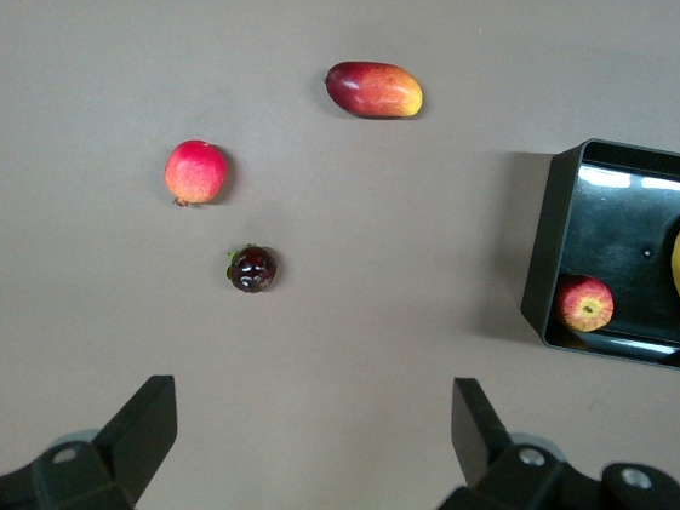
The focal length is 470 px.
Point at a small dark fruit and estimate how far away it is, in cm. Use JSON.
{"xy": [251, 268], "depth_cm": 59.3}
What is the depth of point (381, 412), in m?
0.655
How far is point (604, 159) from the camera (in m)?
0.594
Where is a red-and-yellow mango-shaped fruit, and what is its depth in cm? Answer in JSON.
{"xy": [370, 89], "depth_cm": 56.3}
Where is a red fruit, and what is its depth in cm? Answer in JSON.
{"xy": [195, 170], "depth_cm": 56.6}
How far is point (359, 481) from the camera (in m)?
0.665
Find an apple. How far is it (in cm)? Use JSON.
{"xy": [583, 307], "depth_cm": 56.4}
